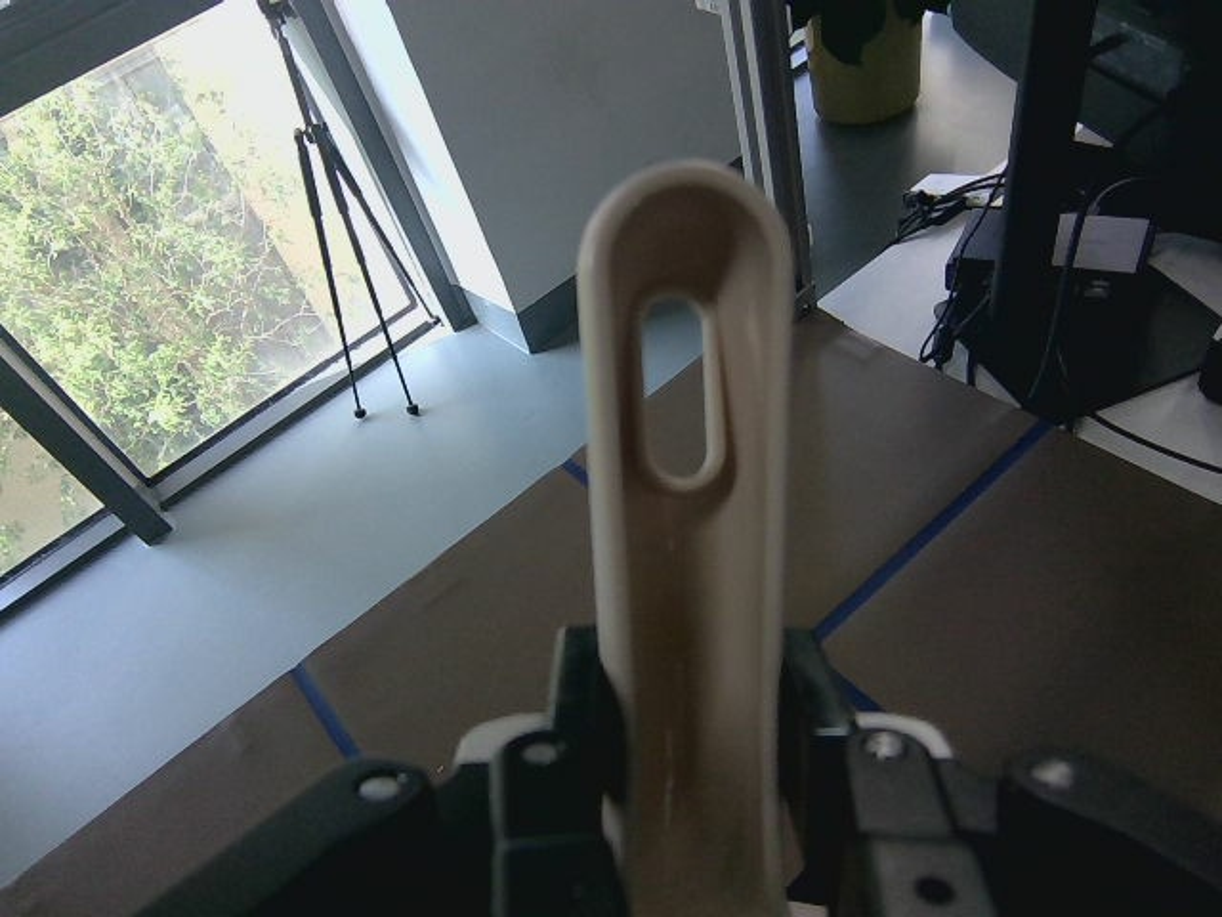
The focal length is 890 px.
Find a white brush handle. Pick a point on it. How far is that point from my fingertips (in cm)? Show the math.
Where the fingertips would meet: pixel (690, 672), depth: about 15.9 cm
White brush handle: pixel (690, 545), depth: about 15.3 cm
Forward = object depth - fingertip depth = 15.3 - 15.9 = -0.6 cm
Right of the fingertips: about 0.0 cm
Down from the fingertips: about -2.3 cm
Total distance = sqrt(forward^2 + right^2 + down^2) = sqrt((-0.6)^2 + 0.0^2 + (-2.3)^2) = 2.4 cm
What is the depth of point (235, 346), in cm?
211.5
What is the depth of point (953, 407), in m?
0.61
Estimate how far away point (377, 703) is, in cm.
55.8
